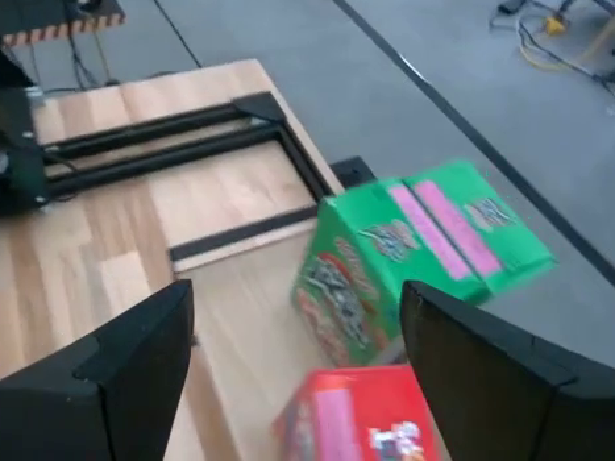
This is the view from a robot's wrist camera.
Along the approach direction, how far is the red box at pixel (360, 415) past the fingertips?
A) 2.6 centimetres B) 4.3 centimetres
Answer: A
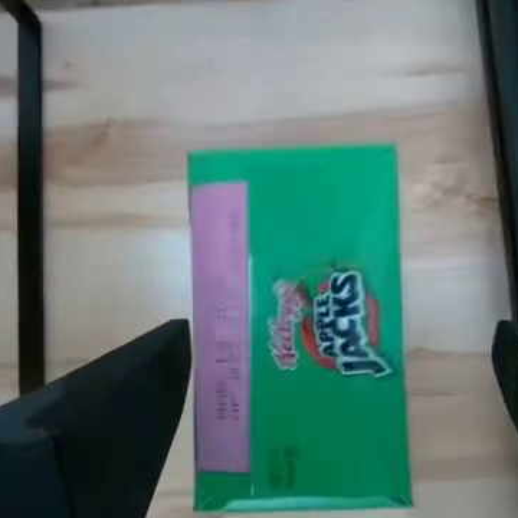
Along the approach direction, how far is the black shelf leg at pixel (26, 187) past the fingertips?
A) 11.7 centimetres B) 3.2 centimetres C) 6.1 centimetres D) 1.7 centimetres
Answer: A
